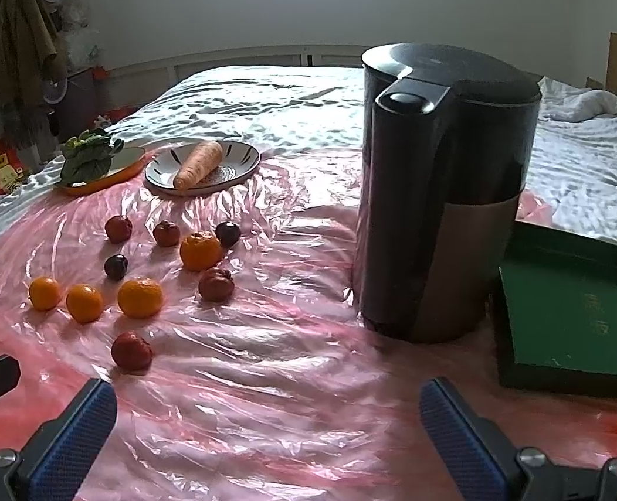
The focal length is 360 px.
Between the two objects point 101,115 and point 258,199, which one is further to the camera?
point 101,115

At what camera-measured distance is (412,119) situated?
0.490ft

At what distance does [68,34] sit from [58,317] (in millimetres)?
2208

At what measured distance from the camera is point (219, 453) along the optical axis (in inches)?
7.85

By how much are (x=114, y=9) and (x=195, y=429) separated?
2451mm

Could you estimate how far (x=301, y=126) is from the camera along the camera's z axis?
0.719m

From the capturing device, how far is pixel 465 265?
25.9cm

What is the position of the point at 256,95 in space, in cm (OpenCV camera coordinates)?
(-14.2, -45.7, 98.6)

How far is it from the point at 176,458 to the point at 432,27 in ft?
6.846

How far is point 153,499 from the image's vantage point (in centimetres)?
16.5

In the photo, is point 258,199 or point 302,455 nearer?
point 302,455

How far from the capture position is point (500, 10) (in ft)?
4.701

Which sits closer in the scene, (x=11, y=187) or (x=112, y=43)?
(x=11, y=187)

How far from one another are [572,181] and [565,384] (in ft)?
1.667

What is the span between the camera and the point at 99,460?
181 mm

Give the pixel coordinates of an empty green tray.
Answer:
(589, 313)

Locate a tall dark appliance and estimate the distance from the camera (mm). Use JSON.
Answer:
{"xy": [443, 187], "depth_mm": 218}

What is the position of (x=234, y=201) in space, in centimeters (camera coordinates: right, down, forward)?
(-9.8, -6.5, 47.1)

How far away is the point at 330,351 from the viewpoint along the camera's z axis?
287 mm
